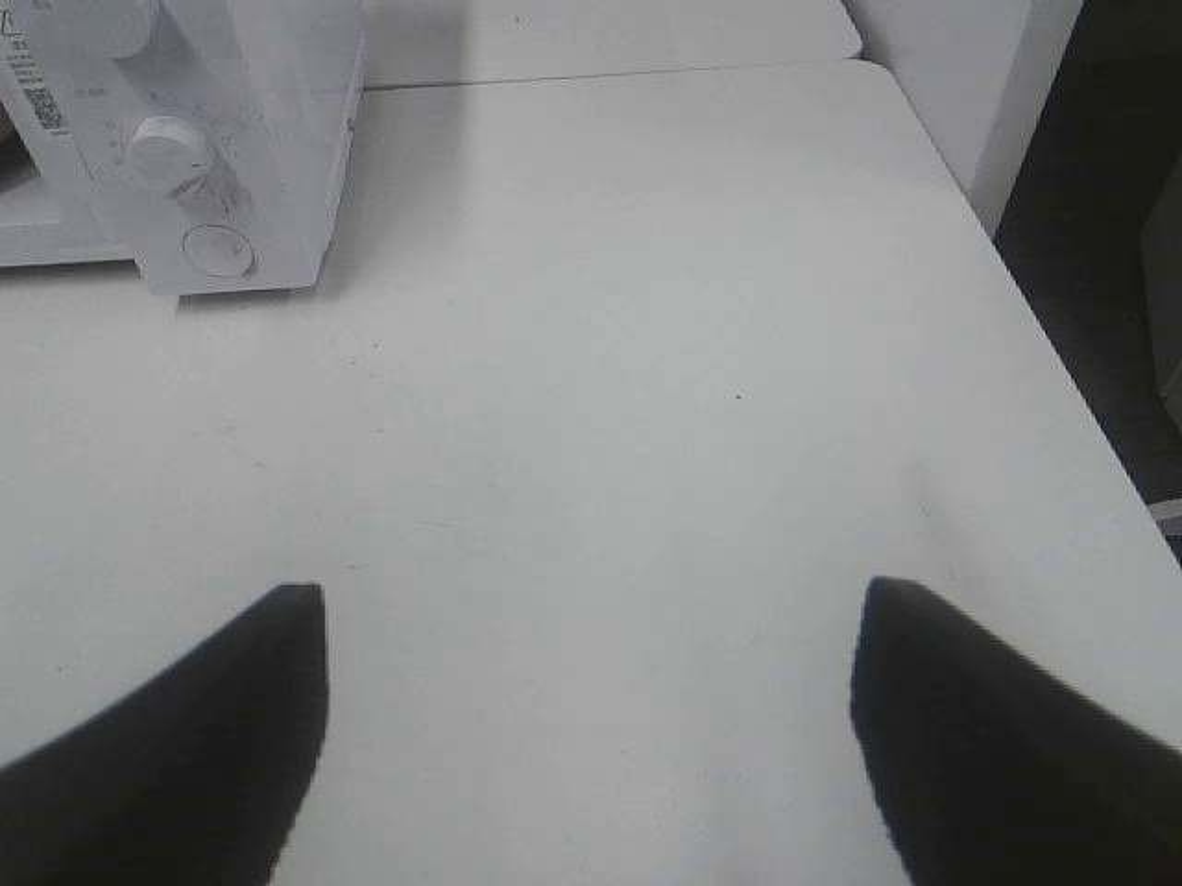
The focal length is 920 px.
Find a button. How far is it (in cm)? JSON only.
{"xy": [218, 250], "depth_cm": 49.8}
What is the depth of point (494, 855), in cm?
33.5
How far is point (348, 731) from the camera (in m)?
0.367
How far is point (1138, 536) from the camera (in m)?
0.417
